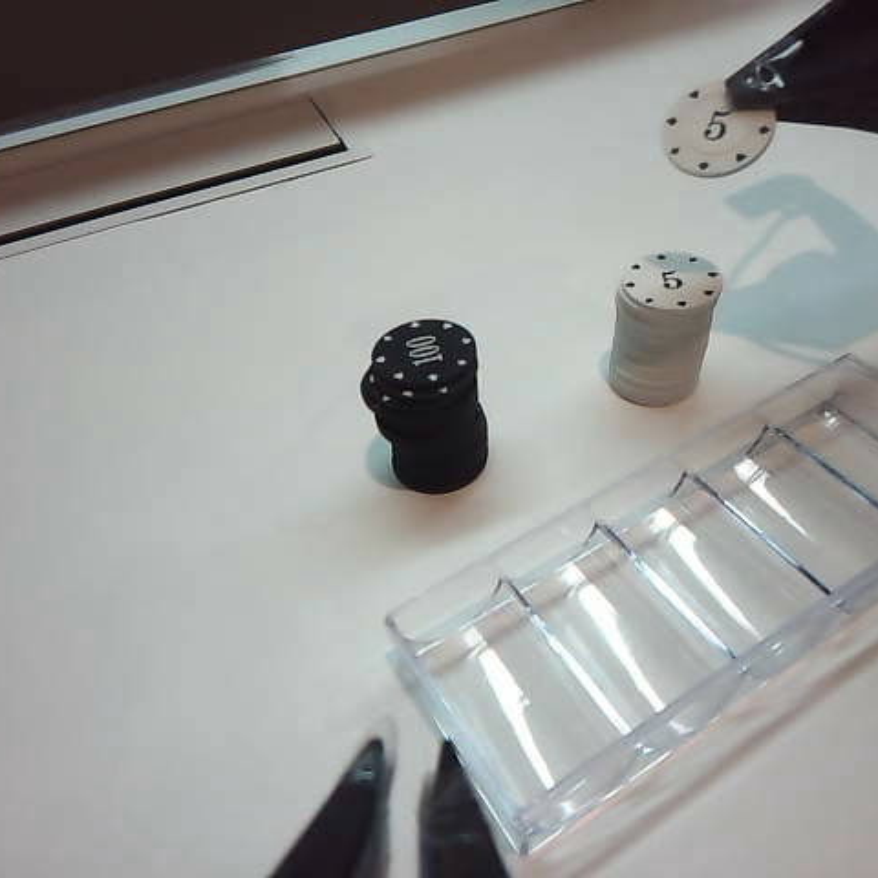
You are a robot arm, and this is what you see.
Need depth of the chip seen at 717,130 from the camera. [millimetres] Digits only.
285
How wide is the chip seen at 717,130 from the gripper's point of view? [millimetres] Digits only.
25
What does the chip seen at 717,130 measure lengthwise? [millimetres] Digits only.
36
